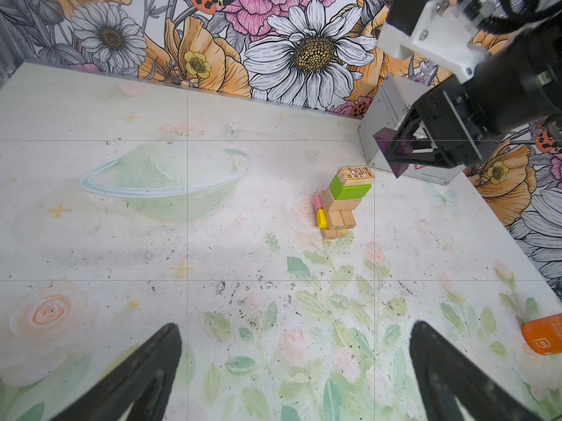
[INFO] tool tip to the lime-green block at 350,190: 12.4 inches
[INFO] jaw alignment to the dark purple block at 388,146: 4.2 inches right, 0.8 inches up
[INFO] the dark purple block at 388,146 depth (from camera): 10.7 inches
